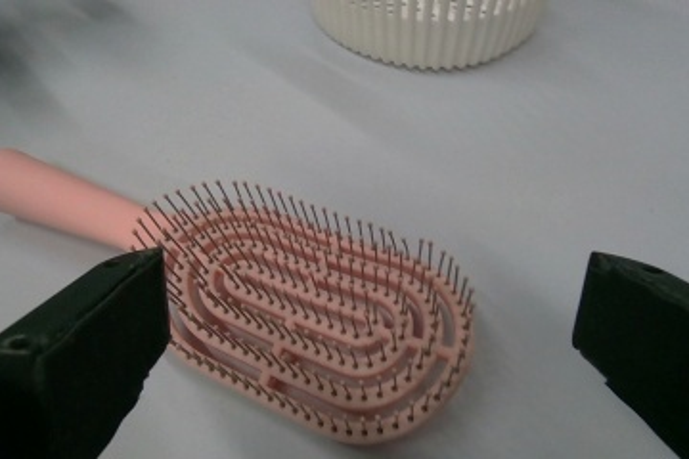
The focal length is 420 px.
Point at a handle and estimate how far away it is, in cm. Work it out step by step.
Pixel: (18, 186)
Endpoints: (46, 224), (64, 171)
Apparent span = sqrt((64 - 46)**2 + (224 - 171)**2) = 56 px
True span ~ 2.5 cm
Depth = focal length * true span / apparent span = 420 * 2.5 / 56 = 18.8 cm
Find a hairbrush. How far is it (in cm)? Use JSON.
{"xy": [322, 312], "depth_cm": 14.7}
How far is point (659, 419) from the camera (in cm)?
7.3
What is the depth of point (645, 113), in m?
0.202
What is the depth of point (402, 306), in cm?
14.4
